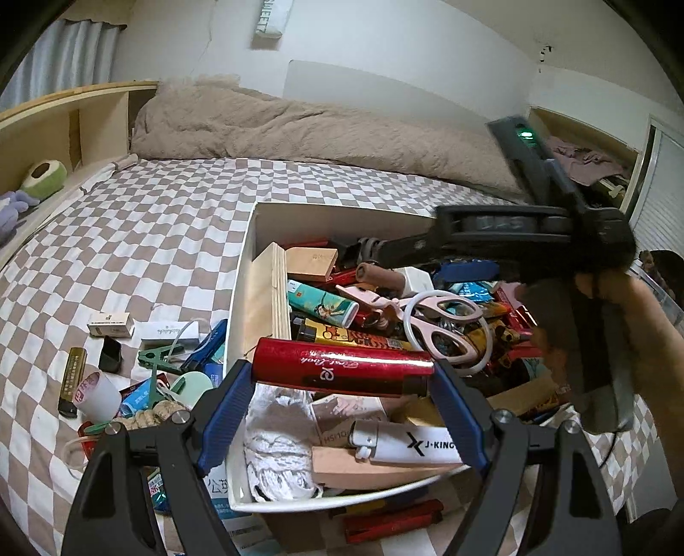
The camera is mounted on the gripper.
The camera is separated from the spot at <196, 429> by 7 cm.
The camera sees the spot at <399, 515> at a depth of 14 cm.
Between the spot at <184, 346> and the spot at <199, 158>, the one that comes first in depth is the spot at <184, 346>.
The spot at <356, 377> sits 11 cm from the camera.
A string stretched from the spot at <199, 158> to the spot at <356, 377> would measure 89 cm.
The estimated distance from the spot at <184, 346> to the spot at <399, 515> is 25 cm.
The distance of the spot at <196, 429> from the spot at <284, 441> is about 6 cm.
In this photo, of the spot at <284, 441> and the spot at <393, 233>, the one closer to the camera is the spot at <284, 441>.
